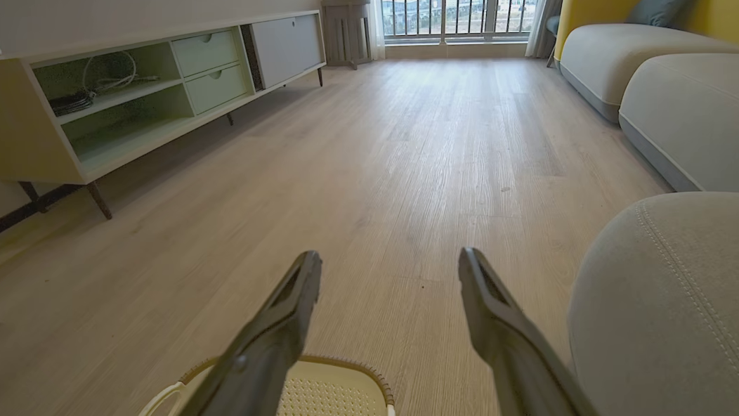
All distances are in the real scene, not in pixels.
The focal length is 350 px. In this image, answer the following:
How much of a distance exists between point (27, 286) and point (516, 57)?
3641 millimetres

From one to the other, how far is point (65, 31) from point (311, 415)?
161.1 cm

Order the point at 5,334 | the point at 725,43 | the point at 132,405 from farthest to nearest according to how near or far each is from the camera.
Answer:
the point at 725,43
the point at 5,334
the point at 132,405

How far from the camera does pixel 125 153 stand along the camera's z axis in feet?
3.94

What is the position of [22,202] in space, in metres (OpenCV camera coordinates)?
(-1.252, -0.022, 1.266)

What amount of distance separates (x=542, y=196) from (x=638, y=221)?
0.72 meters

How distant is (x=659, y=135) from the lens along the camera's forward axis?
41.61 inches

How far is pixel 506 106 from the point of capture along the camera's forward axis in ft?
6.27

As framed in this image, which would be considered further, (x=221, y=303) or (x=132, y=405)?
(x=221, y=303)

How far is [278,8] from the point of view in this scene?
8.209 ft

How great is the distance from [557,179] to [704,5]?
1519mm

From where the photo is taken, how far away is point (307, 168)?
1.42 meters

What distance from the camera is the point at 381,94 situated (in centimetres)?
235.2

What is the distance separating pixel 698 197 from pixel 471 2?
3655 mm

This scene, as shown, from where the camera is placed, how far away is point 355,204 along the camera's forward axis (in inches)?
44.88

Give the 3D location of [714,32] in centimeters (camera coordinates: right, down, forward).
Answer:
(168.9, -86.1, 154.1)

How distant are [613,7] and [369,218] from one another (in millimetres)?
2371

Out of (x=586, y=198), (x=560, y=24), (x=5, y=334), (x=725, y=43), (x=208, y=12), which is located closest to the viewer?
(x=5, y=334)

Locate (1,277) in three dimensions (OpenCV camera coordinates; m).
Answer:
(-1.041, 0.198, 0.986)

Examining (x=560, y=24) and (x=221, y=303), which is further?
(x=560, y=24)

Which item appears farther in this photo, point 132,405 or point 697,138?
point 697,138

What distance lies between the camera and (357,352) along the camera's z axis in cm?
66.8

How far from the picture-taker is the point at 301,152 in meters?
1.56
